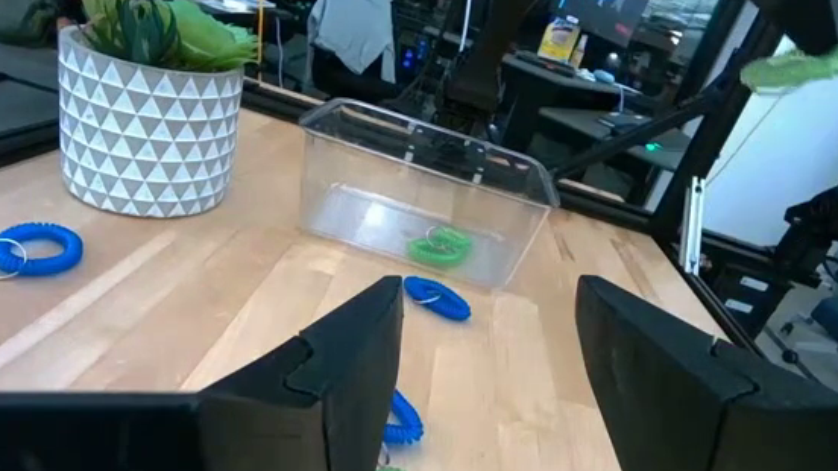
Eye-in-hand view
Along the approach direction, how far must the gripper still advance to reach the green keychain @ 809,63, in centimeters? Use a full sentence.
The along-axis distance from the fingertips to the green keychain @ 809,63 works out to 14.8 cm.
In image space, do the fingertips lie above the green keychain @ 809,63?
No.
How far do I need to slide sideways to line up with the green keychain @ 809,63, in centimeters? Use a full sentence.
Measured sideways from the fingers, the position of the green keychain @ 809,63 is 16.2 cm to the right.
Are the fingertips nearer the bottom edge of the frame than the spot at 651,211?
Yes.
